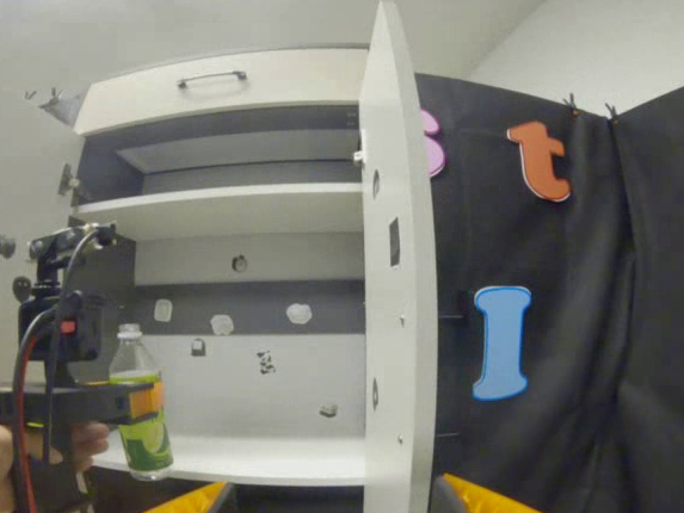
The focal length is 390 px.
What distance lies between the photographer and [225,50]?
58.6cm

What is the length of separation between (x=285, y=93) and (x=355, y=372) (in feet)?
1.948

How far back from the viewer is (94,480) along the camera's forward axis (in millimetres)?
446

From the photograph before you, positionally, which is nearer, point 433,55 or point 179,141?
point 179,141

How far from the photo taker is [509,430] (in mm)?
833

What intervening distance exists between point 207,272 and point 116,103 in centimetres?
42.8

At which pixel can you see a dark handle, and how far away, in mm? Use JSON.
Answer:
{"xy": [214, 76], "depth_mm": 561}

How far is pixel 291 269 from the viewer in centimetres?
75.5

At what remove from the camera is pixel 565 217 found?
0.932 metres

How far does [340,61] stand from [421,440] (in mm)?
633

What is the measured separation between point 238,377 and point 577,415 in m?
0.914

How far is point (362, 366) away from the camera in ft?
2.387

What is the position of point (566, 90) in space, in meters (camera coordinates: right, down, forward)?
(0.890, -0.819, 1.227)

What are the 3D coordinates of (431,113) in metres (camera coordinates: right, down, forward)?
(0.236, -0.443, 0.948)

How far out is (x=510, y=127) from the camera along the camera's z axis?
3.163 ft

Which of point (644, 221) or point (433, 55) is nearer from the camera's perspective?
point (644, 221)

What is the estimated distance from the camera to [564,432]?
83.3cm

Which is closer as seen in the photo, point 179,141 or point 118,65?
point 179,141
